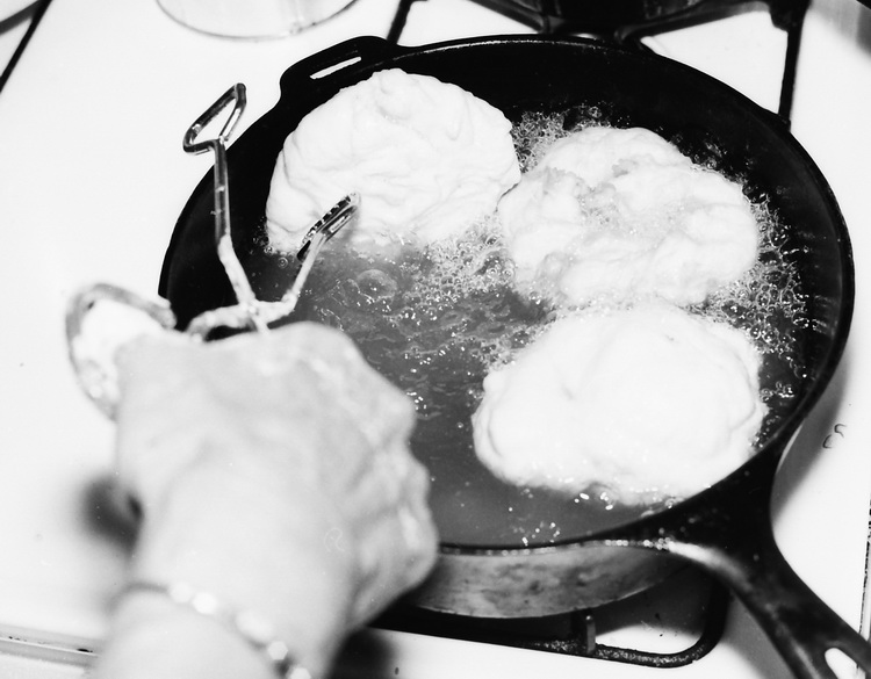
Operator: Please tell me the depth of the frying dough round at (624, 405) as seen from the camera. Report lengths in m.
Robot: 0.55 m
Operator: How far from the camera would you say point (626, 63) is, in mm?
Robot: 645 mm
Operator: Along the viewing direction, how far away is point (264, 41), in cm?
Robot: 76 cm
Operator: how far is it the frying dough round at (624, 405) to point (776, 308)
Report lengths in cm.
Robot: 10 cm
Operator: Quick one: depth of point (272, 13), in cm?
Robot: 75 cm
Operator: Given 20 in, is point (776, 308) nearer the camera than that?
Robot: No
